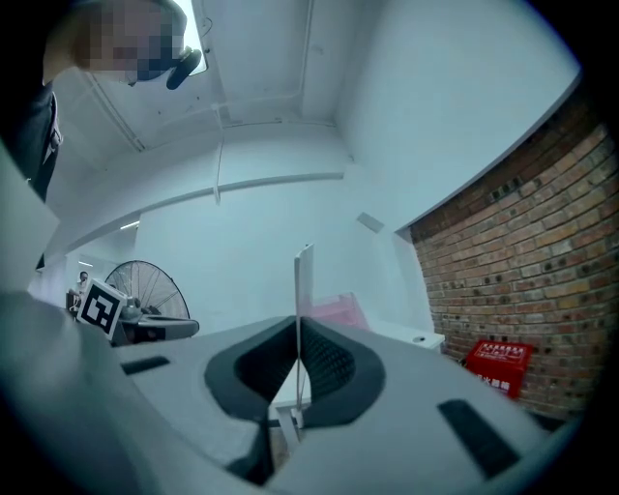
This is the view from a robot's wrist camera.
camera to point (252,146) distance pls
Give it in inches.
About 51.4 inches from the camera.
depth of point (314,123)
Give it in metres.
Around 1.467 metres.
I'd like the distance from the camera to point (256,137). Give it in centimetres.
Estimated at 134.4 centimetres.
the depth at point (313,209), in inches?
Close to 48.2 inches.
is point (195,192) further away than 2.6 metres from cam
no
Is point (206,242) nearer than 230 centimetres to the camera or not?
yes
